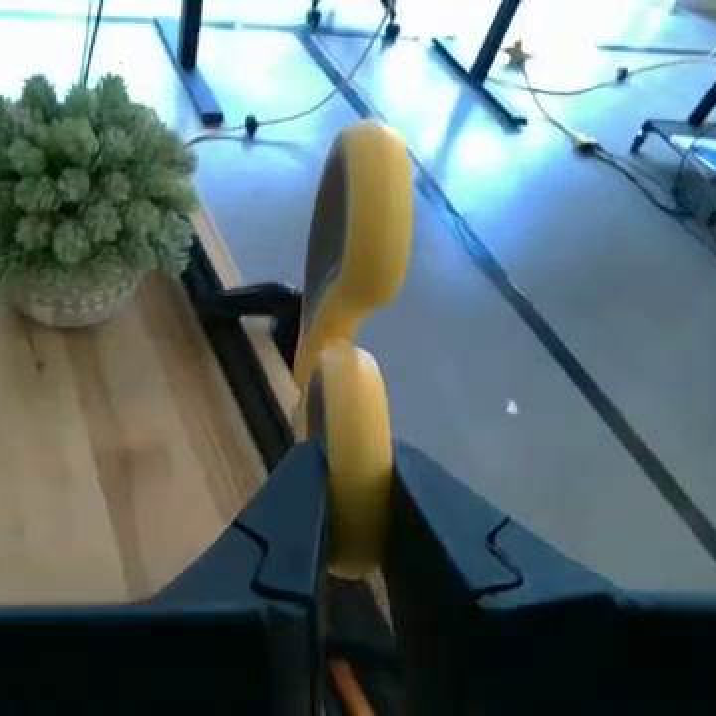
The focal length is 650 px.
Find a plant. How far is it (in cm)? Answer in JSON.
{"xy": [68, 176], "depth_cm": 34.2}
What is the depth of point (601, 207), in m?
2.49
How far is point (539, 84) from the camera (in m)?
3.13
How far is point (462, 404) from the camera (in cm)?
165.1
